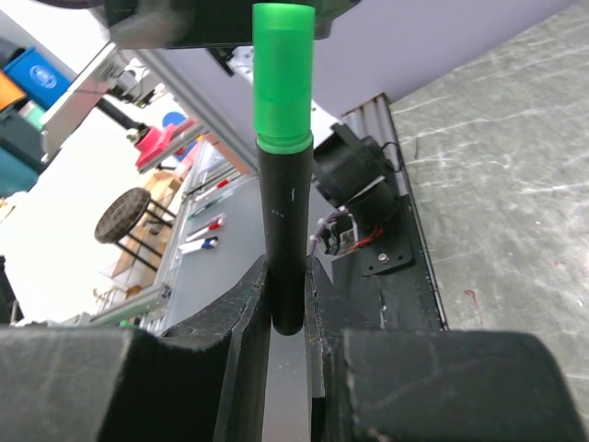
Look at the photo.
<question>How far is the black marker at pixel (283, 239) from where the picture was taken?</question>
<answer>113 millimetres.</answer>
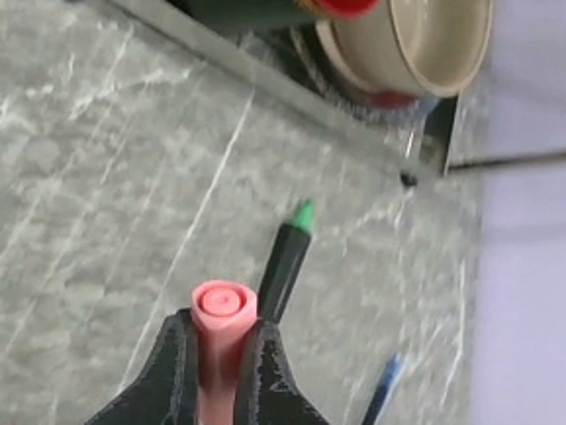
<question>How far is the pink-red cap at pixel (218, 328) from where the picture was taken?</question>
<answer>132 millimetres.</answer>
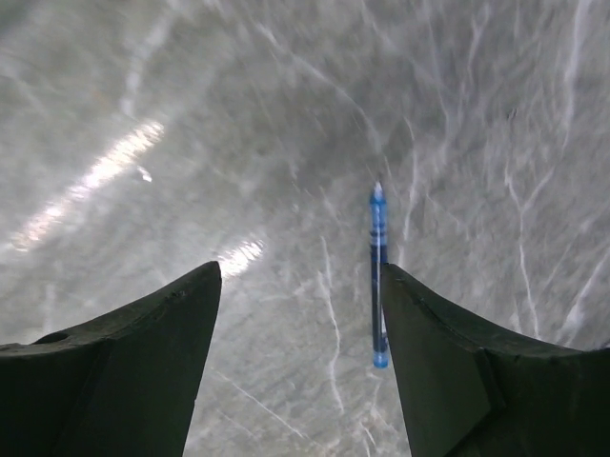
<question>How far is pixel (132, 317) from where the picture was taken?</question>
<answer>90 millimetres.</answer>
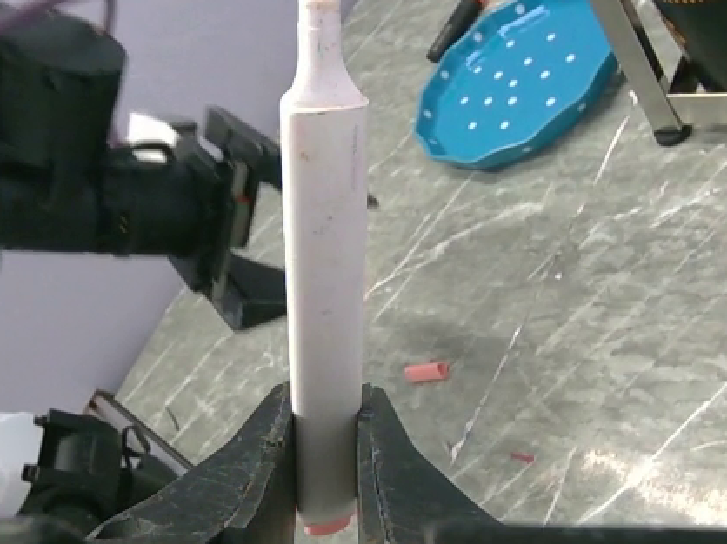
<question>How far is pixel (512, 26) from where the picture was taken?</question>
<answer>652 millimetres.</answer>
